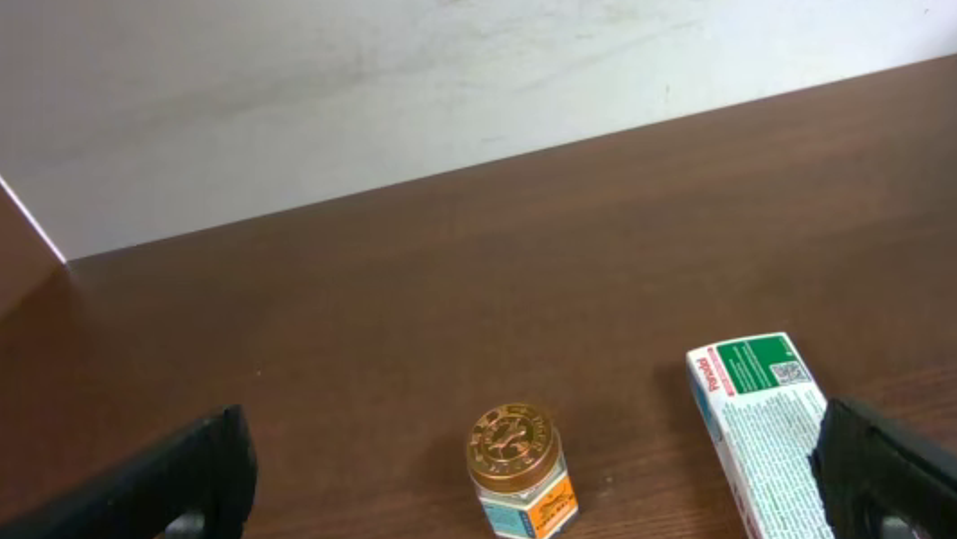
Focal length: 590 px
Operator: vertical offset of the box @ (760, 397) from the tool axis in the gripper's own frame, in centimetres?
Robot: Down: 11.2cm
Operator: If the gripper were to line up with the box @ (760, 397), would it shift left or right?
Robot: Right
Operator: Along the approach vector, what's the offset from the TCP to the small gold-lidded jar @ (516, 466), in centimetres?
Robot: 9.7cm
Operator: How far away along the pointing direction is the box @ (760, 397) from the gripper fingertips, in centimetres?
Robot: 13.0cm
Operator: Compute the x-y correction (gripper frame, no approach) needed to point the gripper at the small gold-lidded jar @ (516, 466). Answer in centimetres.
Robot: Left: 0.9cm, then down: 11.7cm
